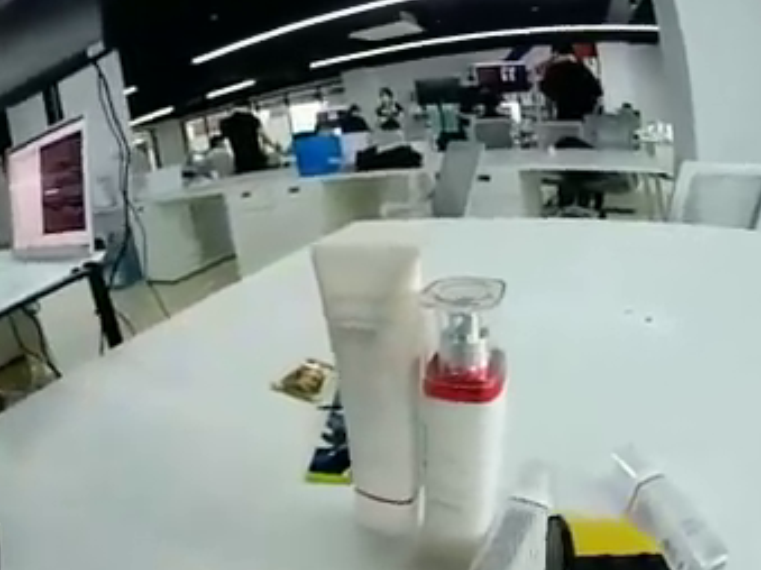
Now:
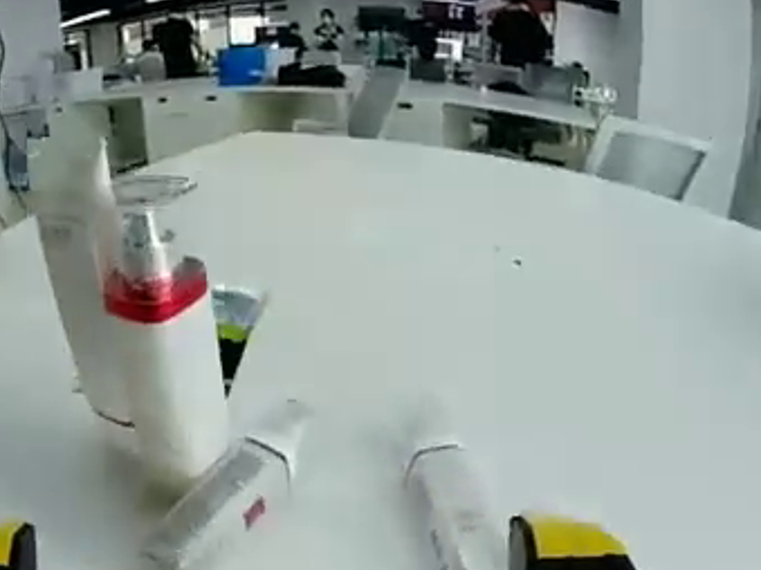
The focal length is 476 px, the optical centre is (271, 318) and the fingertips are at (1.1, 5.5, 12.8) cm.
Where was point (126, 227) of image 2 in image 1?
[454, 325]
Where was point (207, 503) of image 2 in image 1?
[505, 554]
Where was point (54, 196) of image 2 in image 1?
[357, 300]
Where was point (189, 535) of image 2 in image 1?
out of view
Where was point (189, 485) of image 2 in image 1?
[478, 545]
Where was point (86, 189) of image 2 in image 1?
[395, 293]
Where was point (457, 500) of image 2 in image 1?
[679, 513]
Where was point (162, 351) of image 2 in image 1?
[483, 427]
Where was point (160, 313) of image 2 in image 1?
[484, 394]
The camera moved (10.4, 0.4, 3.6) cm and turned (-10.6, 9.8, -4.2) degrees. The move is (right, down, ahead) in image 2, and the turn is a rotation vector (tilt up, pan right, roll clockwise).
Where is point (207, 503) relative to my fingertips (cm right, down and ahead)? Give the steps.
Same point in image 1: (505, 554)
Lens distortion: too large to triangulate
Depth by eye ≈ 20.9 cm
Right of the camera ≈ -3.0 cm
Down from the camera ≈ 8.7 cm
From the fingertips = (right, down, depth) - fingertips = (-3.0, 8.7, 20.9) - (1.1, 5.5, 12.8) = (-4.1, 3.2, 8.1) cm
Would the fingertips close on that exact spot? no
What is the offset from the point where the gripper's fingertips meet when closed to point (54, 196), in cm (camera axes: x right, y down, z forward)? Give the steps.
Same point in image 1: (357, 300)
Lens distortion: too large to triangulate
Depth by eye ≈ 19.6 cm
Right of the camera ≈ -9.9 cm
Down from the camera ≈ -5.6 cm
From the fingertips = (right, down, depth) - fingertips = (-9.9, -5.6, 19.6) - (1.1, 5.5, 12.8) = (-11.0, -11.1, 6.8) cm
Would the fingertips close on that exact spot? no
